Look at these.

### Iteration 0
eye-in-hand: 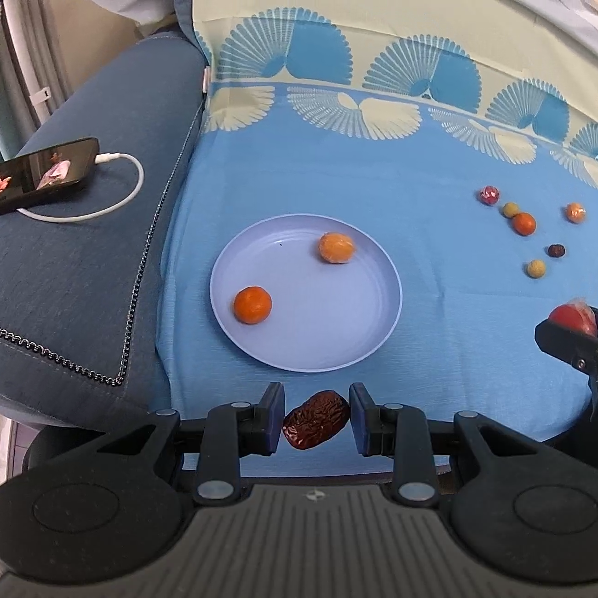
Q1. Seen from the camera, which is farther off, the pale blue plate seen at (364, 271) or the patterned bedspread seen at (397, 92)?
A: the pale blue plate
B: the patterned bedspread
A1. B: the patterned bedspread

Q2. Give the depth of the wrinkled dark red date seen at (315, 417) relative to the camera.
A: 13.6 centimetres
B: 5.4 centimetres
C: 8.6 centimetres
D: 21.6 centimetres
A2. A: 13.6 centimetres

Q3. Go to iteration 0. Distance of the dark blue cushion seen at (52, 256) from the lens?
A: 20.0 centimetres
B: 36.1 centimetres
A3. A: 20.0 centimetres


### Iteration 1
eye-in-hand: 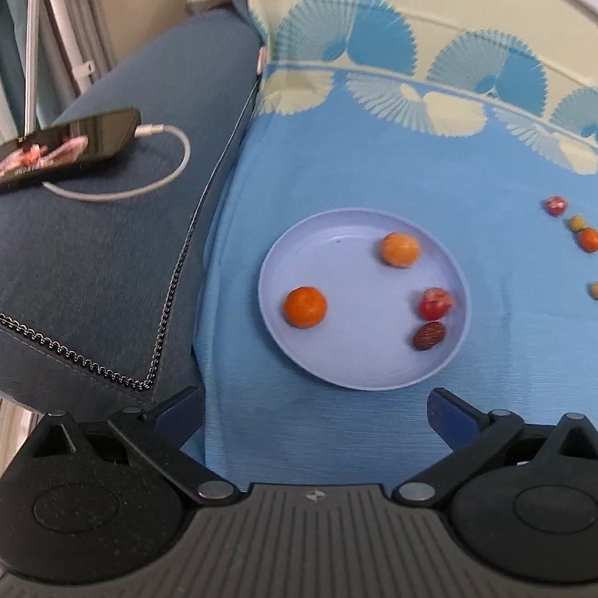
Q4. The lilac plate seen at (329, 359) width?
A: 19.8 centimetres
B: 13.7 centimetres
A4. A: 19.8 centimetres

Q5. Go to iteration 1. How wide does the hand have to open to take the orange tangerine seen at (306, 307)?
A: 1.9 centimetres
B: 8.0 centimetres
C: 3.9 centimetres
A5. C: 3.9 centimetres

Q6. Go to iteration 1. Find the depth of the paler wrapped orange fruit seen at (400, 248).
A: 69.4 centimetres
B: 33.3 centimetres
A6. B: 33.3 centimetres

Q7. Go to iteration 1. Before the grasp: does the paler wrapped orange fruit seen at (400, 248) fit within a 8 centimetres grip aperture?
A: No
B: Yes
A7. B: Yes

